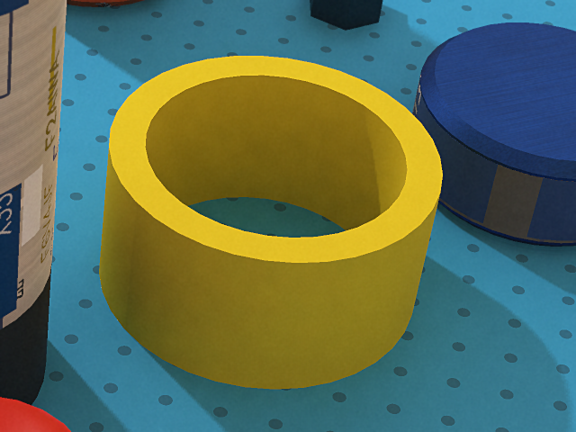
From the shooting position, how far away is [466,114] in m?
0.559

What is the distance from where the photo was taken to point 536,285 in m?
0.553

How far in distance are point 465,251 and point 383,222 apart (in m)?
0.077

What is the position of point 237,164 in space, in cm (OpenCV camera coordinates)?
(-1.6, -1.6, 55.9)

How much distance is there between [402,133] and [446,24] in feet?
0.489

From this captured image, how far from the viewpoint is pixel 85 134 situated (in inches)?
22.98

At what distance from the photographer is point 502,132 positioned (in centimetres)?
55.4

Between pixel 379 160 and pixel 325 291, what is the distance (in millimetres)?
67

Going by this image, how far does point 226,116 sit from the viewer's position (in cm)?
54.5

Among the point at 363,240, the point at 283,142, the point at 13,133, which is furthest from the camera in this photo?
the point at 283,142

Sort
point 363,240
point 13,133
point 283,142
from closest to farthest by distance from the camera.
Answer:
1. point 13,133
2. point 363,240
3. point 283,142

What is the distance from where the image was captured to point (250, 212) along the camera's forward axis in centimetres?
56.3

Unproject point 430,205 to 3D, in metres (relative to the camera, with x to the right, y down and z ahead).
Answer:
(0.040, -0.003, 0.500)

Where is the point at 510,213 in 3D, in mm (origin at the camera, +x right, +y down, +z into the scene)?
(70, -1, 558)

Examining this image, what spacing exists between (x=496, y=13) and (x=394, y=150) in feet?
0.546

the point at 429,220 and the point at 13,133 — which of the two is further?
the point at 429,220

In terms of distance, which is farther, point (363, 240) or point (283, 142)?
point (283, 142)

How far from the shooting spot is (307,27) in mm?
650

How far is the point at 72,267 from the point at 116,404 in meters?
0.058

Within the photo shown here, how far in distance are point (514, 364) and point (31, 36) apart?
195 millimetres

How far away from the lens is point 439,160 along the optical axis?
51.7 cm

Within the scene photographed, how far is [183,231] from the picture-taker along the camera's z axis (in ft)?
1.566
